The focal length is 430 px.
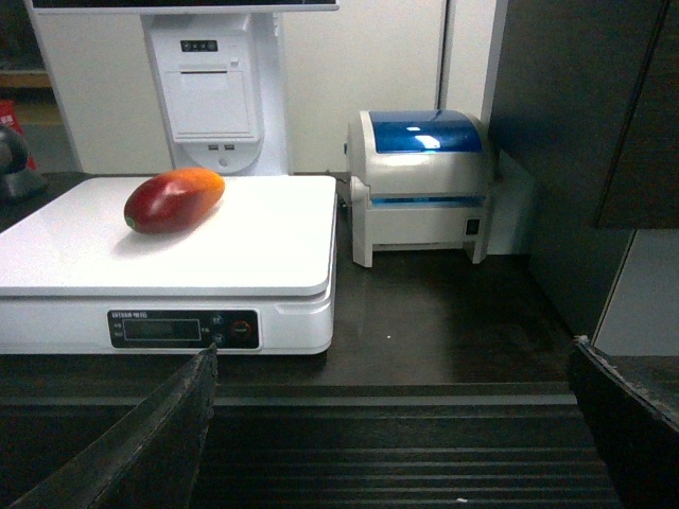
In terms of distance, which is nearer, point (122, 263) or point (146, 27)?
point (122, 263)

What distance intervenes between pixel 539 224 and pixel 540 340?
15.3 cm

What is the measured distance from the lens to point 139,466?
0.223ft

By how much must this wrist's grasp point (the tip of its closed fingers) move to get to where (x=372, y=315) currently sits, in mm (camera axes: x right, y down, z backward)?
(16, 34, -372)

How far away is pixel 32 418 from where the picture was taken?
38.4 centimetres

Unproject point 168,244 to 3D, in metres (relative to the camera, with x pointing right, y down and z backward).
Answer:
(-0.180, -0.019, -0.425)

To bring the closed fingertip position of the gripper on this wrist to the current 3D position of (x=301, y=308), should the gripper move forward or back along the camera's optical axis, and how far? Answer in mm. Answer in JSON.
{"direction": "forward", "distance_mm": 270}

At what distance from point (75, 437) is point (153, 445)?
0.407 meters

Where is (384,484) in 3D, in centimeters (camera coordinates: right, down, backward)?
(3.4, 22.2, -43.1)

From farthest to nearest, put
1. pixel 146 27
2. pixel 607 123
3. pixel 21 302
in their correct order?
1. pixel 146 27
2. pixel 21 302
3. pixel 607 123

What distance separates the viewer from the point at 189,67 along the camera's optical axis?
0.567 metres

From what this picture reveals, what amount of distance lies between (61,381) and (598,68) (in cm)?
48.5

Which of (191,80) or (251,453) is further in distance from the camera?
(191,80)

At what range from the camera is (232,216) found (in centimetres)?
48.4

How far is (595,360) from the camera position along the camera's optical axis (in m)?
0.090

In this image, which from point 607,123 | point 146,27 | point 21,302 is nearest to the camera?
point 607,123

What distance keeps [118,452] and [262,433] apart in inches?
14.10

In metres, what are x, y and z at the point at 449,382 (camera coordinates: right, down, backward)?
(0.089, 0.107, -0.388)

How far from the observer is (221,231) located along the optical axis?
450 millimetres

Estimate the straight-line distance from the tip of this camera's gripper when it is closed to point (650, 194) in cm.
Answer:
25.8

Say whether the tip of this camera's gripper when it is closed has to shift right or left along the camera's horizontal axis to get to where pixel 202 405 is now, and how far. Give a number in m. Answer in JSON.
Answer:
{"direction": "left", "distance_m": 0.040}

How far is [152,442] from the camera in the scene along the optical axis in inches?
2.80

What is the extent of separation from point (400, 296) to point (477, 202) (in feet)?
0.486

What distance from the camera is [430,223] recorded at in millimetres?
525

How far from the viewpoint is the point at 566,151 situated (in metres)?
0.323

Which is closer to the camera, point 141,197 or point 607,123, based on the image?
point 607,123

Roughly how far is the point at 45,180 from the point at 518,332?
854 mm
